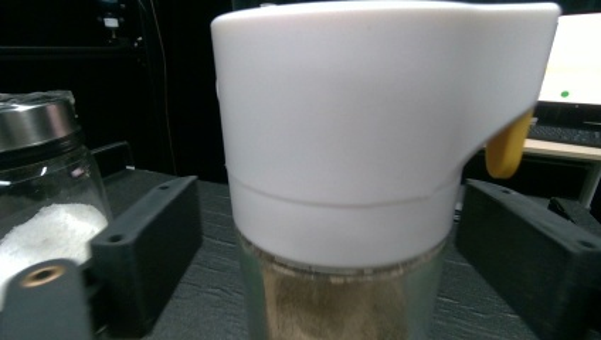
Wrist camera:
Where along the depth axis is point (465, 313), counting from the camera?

The camera is separated from point (465, 313) by 0.198 m.

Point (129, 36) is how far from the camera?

Point (129, 36) lies at roughly 1.075 m from the camera.

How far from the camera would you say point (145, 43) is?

Along the camera's viewing axis, point (145, 43) is 1.063 m out.

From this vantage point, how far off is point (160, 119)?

The z-distance from the camera to point (160, 119) is 1.155 m.

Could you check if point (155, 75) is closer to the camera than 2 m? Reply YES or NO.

YES

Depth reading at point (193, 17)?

Along the camera's viewing axis, point (193, 17) is 1.006 m out.

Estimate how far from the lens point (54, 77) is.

The camera is separated from point (54, 77) by 0.907 m.

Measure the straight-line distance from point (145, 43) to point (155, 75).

Point (145, 43) and point (155, 75) sit about 0.110 m from each other.

